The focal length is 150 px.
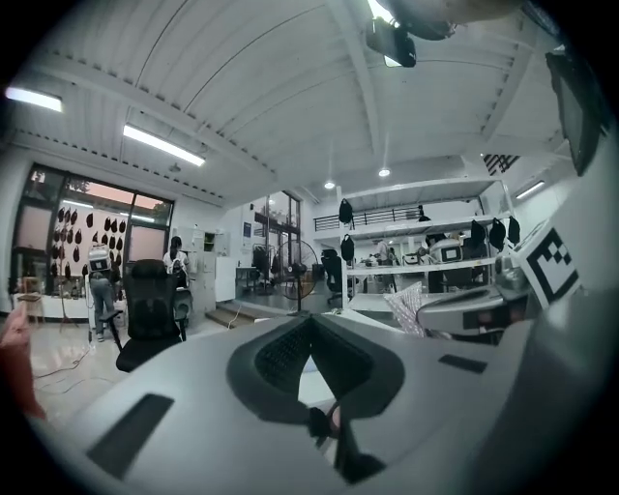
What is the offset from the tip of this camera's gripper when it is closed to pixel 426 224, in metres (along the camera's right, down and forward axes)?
(1.105, -0.236, 1.055)

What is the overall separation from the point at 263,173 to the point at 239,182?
730mm

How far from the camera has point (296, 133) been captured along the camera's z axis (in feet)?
5.697

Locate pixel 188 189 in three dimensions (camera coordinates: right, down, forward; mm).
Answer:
(-2682, -1202, 2585)

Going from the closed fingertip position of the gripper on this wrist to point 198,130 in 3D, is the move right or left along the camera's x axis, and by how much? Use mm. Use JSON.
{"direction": "left", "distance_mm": 1381}

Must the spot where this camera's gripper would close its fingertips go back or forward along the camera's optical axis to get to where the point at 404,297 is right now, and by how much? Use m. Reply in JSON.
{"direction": "forward", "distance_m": 0.061}

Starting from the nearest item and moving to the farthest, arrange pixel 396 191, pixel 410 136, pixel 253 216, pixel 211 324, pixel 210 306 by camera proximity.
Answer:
pixel 396 191 < pixel 410 136 < pixel 211 324 < pixel 210 306 < pixel 253 216

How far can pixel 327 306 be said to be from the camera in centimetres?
256.6

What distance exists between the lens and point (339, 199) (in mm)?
1585

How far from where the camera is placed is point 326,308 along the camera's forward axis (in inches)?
97.51

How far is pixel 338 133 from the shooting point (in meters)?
1.734

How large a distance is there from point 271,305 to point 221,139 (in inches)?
118.89

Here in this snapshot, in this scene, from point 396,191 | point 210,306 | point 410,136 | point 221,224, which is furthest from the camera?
point 221,224

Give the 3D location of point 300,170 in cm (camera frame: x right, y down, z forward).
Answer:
(-16.1, -136.5, 253.9)

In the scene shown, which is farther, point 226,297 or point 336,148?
point 226,297

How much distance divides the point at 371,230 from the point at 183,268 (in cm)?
271.2

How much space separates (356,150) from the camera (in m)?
2.051

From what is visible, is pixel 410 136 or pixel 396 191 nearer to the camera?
pixel 396 191

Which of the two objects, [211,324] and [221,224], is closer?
[211,324]

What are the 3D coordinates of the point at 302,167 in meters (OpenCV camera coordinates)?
(-0.124, -1.409, 2.508)

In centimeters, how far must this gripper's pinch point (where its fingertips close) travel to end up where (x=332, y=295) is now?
330.2

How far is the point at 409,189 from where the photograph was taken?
1286 mm

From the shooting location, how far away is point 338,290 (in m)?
2.644

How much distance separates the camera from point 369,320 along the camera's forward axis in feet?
2.543

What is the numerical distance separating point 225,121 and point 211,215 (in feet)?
7.844

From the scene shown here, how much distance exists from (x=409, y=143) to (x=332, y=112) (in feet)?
4.226

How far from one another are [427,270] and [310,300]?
8.067 feet
